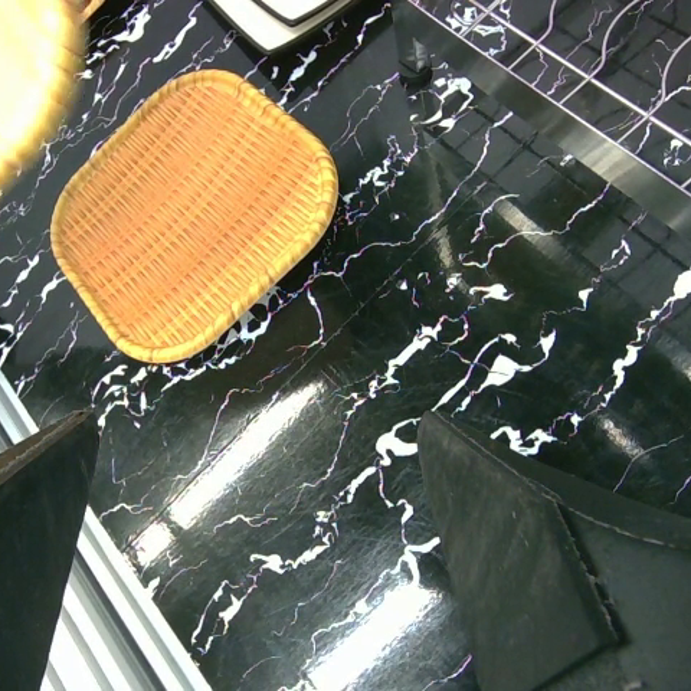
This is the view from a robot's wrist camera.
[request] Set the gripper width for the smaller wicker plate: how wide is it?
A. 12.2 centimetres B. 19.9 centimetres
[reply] B
